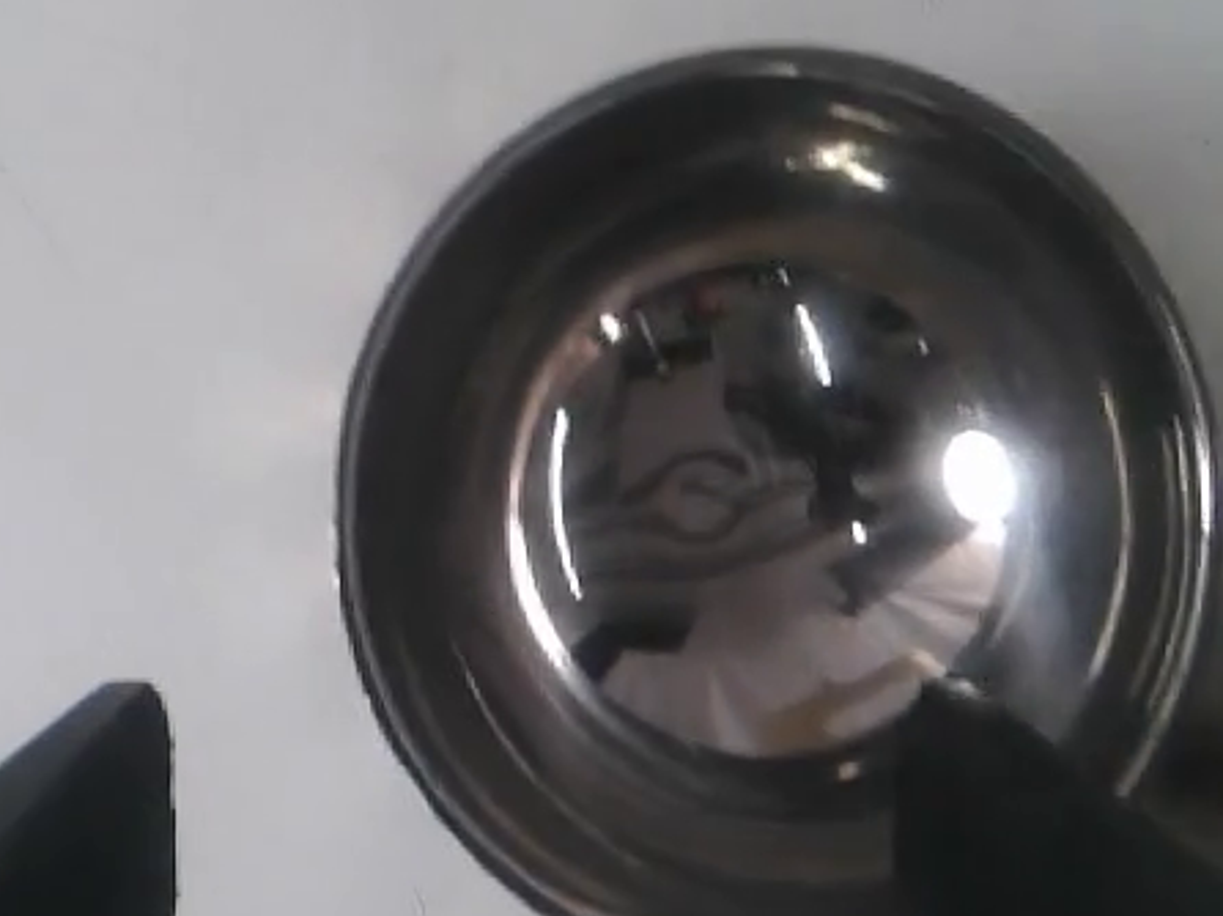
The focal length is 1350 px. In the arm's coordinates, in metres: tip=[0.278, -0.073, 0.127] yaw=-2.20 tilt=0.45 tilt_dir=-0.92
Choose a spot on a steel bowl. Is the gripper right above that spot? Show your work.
Steel bowl: pixel (780, 404)
Going straight down, the gripper lands at: (473, 690)
Offset right in the picture ≈ 0.044 m
Offset up in the picture ≈ 0.040 m
Picture right, in the arm's axes = (cos(yaw), sin(yaw)) = (cos(-2.20), sin(-2.20)) = (-0.589, -0.808)
Picture up, in the arm's axes = (-sin(yaw), cos(yaw)) = (0.808, -0.589)
Move = offset right · picture right + offset up · picture up = 0.044 · (-0.589, -0.808) + 0.040 · (0.808, -0.589) = (0.006, -0.059) m
Target = tip + move = (0.278, -0.073) + (0.006, -0.059) = (0.284, -0.132) m
Distance to move = √(0.006² + (-0.059)²) = 0.059 m
Lined up (within 0.02 m)? 0.059 ≥ 0.02, so no
